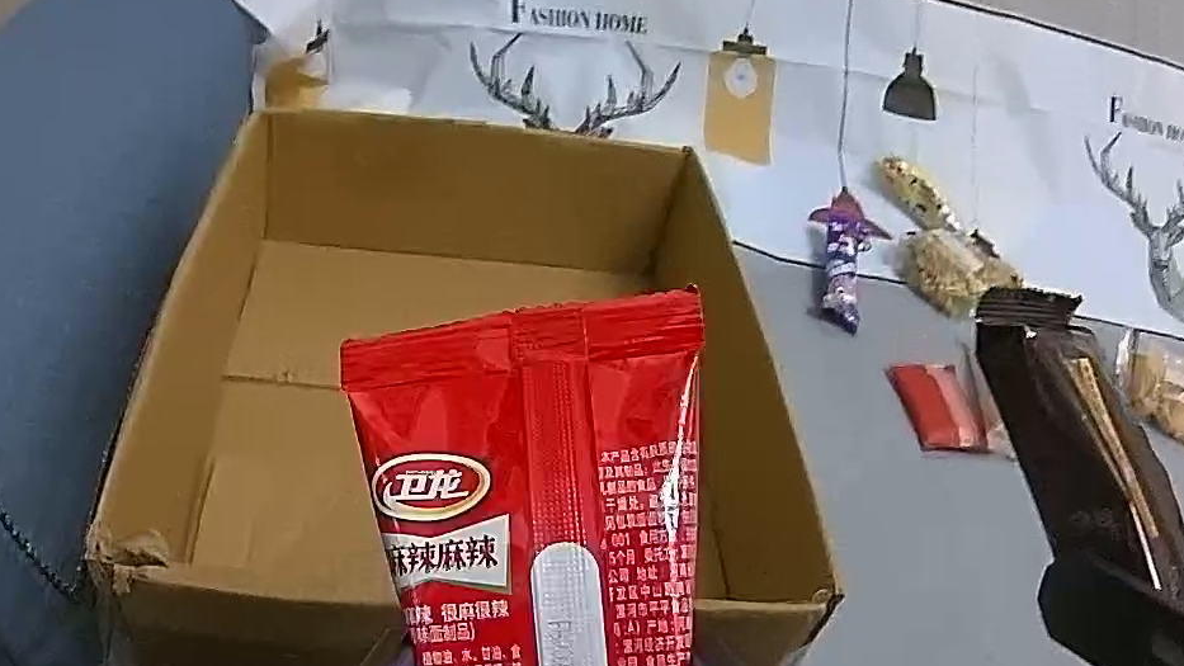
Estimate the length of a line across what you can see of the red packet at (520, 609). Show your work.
True size ≈ 4.1 cm
Endpoints: (404, 616), (692, 599)
Apparent size = √((692 − 404)² + (616 − 599)²) = 289 px
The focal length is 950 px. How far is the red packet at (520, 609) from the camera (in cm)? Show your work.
Distance = focal length × true size / apparent size = 950 × 4.1 / 289 = 13.5 cm
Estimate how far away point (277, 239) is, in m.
0.61
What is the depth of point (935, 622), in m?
0.52
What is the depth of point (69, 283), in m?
0.42
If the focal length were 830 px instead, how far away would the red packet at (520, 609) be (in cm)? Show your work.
Distance = focal length × true size / apparent size = 830 × 4.1 / 289 = 11.8 cm
